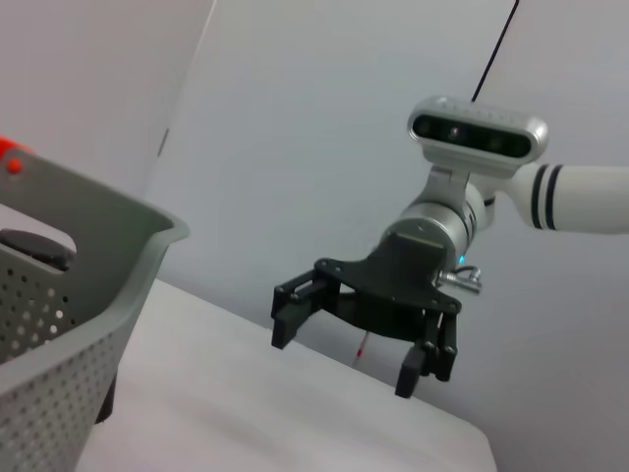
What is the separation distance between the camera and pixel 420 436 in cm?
69.5

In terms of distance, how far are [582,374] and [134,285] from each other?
28.34 inches

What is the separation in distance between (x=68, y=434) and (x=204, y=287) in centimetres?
60.6

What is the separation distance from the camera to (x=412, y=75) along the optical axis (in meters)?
0.821

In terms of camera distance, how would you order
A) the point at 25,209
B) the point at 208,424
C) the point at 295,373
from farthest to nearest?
the point at 295,373
the point at 208,424
the point at 25,209

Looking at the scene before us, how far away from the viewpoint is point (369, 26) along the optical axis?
823 mm

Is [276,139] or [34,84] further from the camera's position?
[276,139]

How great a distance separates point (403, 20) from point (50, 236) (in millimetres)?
532

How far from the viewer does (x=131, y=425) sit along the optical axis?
1.565 feet

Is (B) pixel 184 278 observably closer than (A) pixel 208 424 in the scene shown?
No

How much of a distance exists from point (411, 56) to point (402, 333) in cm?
54.1

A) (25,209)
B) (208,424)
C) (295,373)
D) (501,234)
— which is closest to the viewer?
(25,209)

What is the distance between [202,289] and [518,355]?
0.459m

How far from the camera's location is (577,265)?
0.806 m

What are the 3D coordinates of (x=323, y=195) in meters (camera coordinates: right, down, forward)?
(0.023, -0.064, 0.854)

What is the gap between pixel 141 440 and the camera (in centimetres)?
46.3

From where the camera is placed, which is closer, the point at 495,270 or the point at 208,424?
the point at 208,424

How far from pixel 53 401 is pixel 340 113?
65.6 cm

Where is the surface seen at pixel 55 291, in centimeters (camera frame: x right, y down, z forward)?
(-15.4, 3.2, 37.0)

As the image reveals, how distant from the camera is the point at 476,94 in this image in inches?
31.94

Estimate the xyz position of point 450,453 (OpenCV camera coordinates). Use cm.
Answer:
(16.1, 24.2, 68.3)

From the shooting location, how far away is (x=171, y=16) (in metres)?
0.776

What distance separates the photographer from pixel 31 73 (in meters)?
0.577
